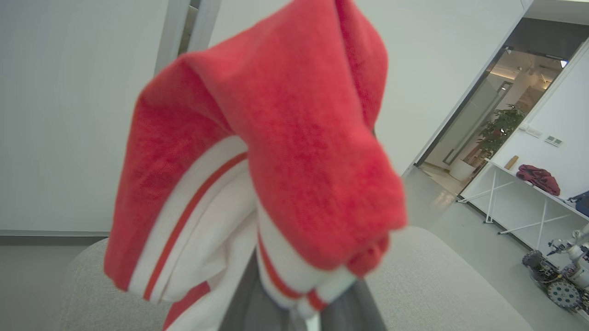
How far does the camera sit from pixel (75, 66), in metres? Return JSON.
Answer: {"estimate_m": 0.41}
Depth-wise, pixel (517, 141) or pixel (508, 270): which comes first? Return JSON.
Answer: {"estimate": "pixel (508, 270)"}
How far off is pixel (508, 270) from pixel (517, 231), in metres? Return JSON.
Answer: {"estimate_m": 1.06}
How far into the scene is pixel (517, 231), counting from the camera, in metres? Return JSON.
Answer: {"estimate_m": 2.79}
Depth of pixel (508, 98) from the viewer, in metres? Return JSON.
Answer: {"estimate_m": 3.42}
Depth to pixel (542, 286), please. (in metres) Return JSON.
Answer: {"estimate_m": 2.03}
